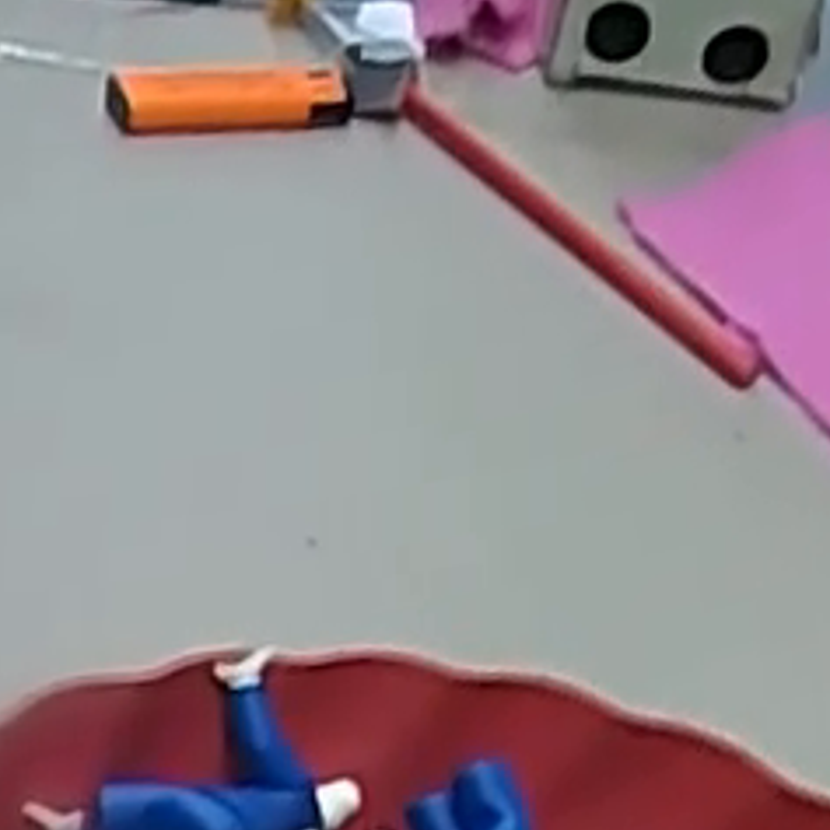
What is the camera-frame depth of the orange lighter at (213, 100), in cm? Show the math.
Edges: (105, 105), (350, 97)
Actual span across the line of sight ≈ 8.1 cm
Apparent span = sqrt((350 - 105)^2 + (105 - 97)^2) = 245 px
Focal length ≈ 2180 px
Depth = focal length * actual span / apparent span = 2180 * 8.1 / 245 = 72.1 cm
